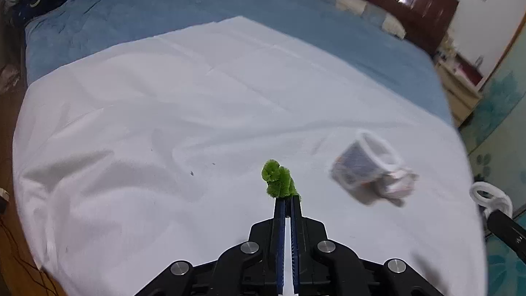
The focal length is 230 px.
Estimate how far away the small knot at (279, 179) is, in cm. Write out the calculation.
Actual span ≈ 1.4 cm
Edge pixels: (266, 184), (290, 175)
Span in the image = √((290 − 266)² + (184 − 175)²) = 26 px
Depth = focal length × actual span ÷ span in the image = 230 × 1.4 ÷ 26 = 12.4 cm
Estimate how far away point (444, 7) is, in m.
1.193
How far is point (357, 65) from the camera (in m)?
0.604
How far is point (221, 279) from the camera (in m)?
0.062
